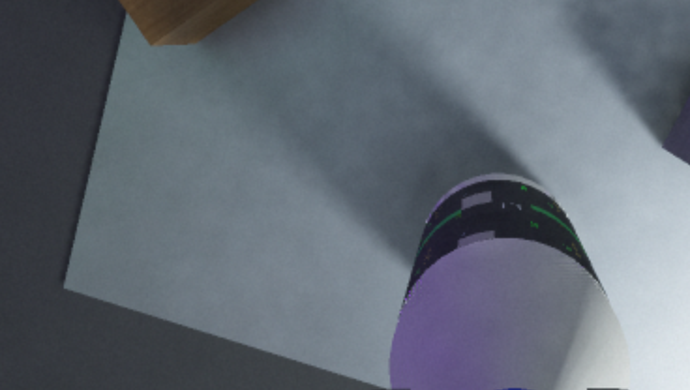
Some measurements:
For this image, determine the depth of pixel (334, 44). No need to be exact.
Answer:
0.35 m
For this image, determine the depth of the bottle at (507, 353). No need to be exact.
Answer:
0.20 m
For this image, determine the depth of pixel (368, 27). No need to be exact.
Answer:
0.35 m
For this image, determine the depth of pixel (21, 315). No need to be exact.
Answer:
0.40 m
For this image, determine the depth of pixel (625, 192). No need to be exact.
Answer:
0.35 m
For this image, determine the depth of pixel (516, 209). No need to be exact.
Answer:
0.28 m
